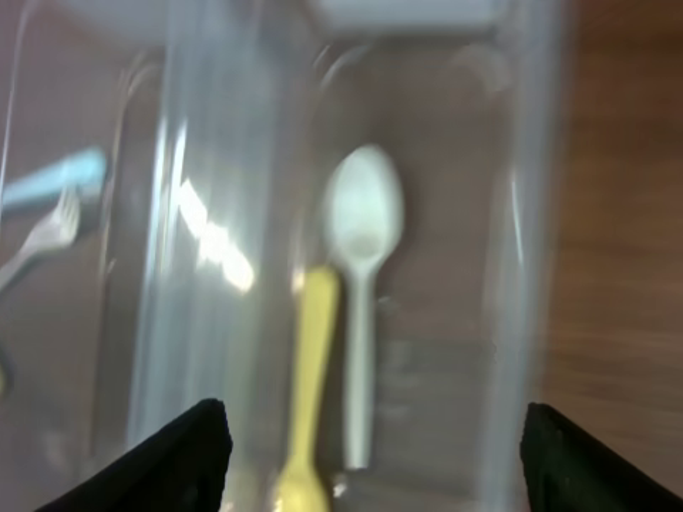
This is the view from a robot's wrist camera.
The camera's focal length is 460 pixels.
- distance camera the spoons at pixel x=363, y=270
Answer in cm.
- 25.3 cm
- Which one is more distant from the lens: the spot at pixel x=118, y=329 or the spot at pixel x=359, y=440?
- the spot at pixel x=118, y=329
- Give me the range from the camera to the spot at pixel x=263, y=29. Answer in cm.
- 27.7 cm
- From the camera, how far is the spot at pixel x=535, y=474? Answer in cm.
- 8.4 cm
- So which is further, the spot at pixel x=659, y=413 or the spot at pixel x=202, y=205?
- the spot at pixel x=202, y=205
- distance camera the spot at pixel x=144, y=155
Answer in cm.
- 30.0 cm
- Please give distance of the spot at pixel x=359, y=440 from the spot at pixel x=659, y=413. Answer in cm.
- 15.0 cm
